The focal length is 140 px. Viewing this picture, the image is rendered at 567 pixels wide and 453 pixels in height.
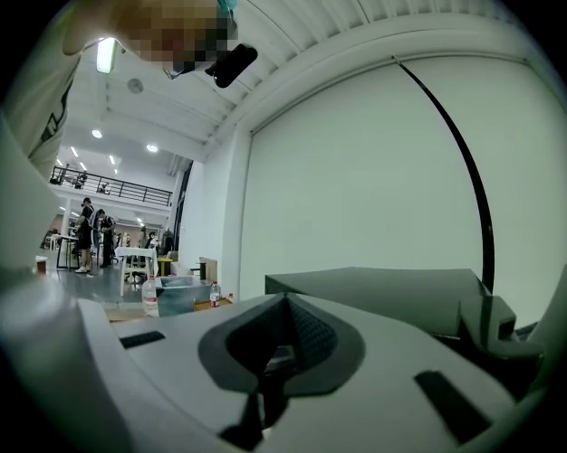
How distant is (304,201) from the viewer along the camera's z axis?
0.978m

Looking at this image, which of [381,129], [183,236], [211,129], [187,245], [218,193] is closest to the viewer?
[381,129]

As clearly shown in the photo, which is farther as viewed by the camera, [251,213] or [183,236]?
[183,236]

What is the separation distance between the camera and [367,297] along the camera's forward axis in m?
0.147

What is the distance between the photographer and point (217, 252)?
1.319 metres

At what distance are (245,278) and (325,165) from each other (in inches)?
49.21

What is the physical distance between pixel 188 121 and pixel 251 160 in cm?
148.7

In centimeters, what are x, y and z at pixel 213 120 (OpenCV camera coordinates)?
(-112.2, -169.0, 172.5)

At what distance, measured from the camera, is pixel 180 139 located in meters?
1.934

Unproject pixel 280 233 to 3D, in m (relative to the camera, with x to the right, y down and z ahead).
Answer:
(-0.025, 0.058, 1.085)

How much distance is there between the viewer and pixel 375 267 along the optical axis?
2.067ft

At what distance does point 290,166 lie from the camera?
1.118 metres

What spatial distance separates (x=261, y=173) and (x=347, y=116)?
95.0 cm

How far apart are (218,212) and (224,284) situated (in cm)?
75.5

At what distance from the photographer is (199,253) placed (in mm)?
1715

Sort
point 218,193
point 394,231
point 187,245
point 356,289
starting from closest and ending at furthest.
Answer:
point 356,289, point 394,231, point 218,193, point 187,245

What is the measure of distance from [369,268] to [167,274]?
12.746 ft

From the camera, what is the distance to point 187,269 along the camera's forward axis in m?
2.084

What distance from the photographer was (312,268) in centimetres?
85.7

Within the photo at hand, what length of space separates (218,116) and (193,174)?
5.851 feet

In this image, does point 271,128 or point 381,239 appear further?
point 271,128

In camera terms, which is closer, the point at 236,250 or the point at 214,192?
the point at 236,250

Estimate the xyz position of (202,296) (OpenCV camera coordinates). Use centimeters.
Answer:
(-72.1, 61.9, 103.7)
